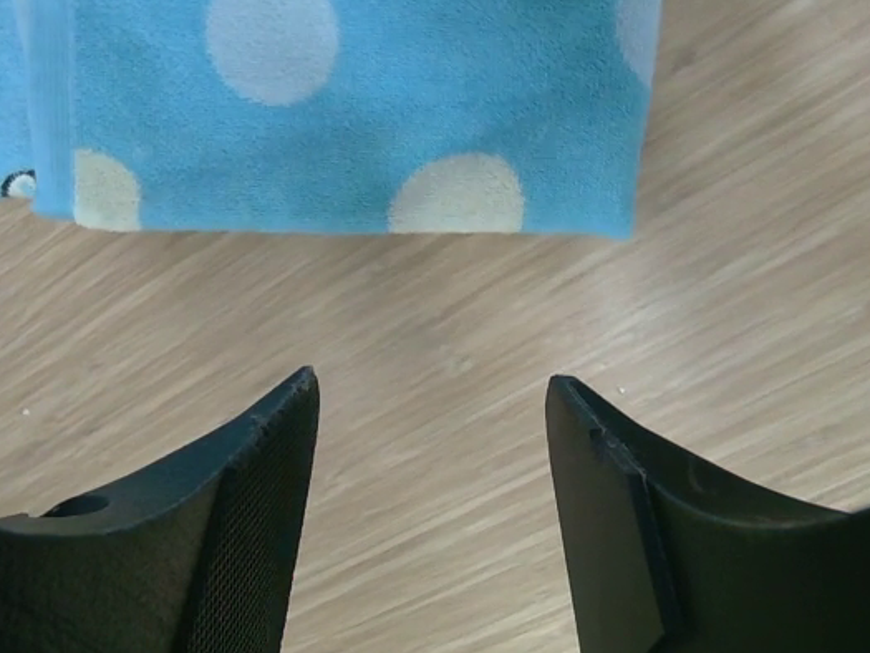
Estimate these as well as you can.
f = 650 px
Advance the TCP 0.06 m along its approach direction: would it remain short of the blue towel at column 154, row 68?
Yes
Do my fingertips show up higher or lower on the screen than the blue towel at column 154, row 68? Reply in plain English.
In the image, the fingertips appear lower than the blue towel at column 154, row 68.
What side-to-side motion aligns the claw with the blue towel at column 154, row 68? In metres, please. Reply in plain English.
Should be 0.100 m left.
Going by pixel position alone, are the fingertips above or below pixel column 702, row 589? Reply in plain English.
In the photo, the fingertips are above pixel column 702, row 589.
